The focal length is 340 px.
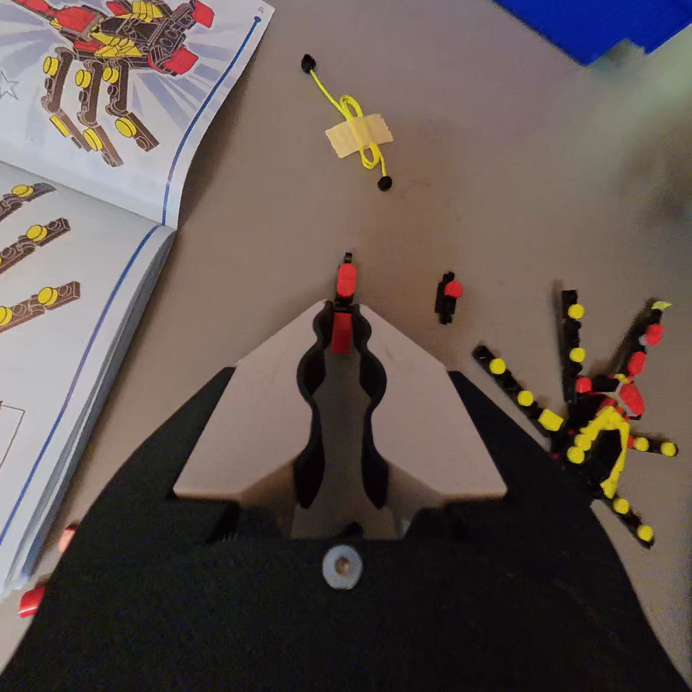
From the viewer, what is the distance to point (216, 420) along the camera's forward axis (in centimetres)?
8.0

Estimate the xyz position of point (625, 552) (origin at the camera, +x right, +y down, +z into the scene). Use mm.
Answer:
(162, 119, 198)

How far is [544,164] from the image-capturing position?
0.682 feet

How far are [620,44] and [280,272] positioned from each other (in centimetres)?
31.6

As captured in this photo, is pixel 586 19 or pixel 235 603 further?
pixel 586 19

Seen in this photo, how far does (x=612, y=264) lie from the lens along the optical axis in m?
0.218

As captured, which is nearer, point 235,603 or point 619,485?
point 235,603

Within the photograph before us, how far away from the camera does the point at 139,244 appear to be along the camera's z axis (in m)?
0.123

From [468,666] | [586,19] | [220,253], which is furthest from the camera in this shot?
[586,19]

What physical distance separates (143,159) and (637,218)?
29.8cm

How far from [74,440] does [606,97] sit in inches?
14.33

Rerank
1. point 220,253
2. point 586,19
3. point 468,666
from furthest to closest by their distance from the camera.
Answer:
point 586,19 > point 220,253 > point 468,666

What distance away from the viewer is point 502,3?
0.680 ft

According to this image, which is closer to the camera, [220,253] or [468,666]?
[468,666]

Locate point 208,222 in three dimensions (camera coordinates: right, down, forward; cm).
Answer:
(-5.9, -5.4, 14.4)

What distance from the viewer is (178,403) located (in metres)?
0.134

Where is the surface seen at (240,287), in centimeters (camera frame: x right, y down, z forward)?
(-4.6, -2.6, 14.5)

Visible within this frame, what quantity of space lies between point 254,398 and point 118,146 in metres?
0.109

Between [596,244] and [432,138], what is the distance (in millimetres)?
129

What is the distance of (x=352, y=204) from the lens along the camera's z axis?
165mm

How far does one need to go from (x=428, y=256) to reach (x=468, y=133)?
0.270 feet

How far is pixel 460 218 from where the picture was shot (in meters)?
0.185

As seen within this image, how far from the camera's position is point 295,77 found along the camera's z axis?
0.162m
